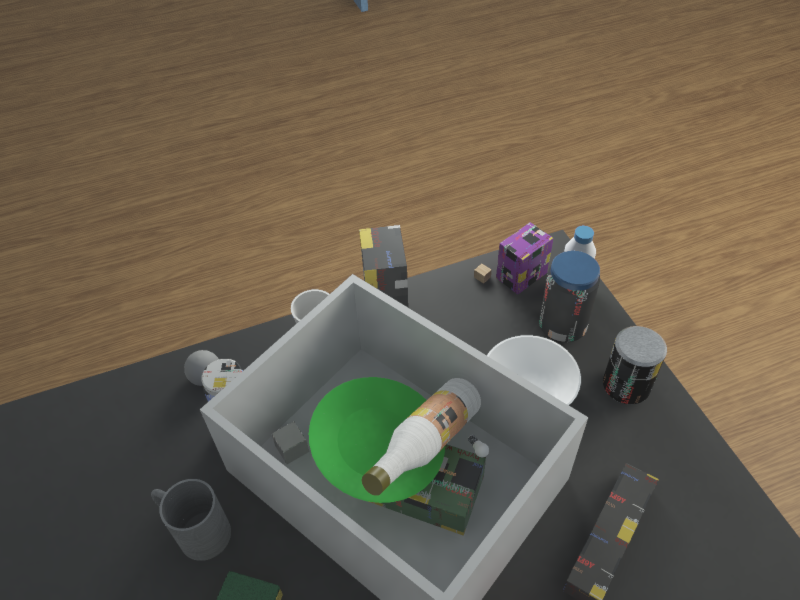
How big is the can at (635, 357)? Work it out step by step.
True span ≈ 12.5 cm
Opposite edges: (618, 401), (648, 328)
Span in pixels = √((648 − 618)² + (401 − 328)²) = 79 px
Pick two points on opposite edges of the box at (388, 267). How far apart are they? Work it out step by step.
True span ≈ 6.8 cm
Opposite edges: (363, 270), (406, 266)
Span in pixels = √((406 − 363)² + (270 − 266)²) = 43 px
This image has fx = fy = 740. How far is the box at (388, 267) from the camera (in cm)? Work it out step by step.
Distance from the camera = focal length × true span ÷ span in pixels = 740 × 6.8 ÷ 43 = 117.0 cm
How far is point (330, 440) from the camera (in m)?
1.01
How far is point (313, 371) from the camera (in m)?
1.13
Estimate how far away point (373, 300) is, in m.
1.09
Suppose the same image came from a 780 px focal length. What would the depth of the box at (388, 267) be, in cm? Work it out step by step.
Distance from the camera = focal length × true span ÷ span in pixels = 780 × 6.8 ÷ 43 = 123.3 cm
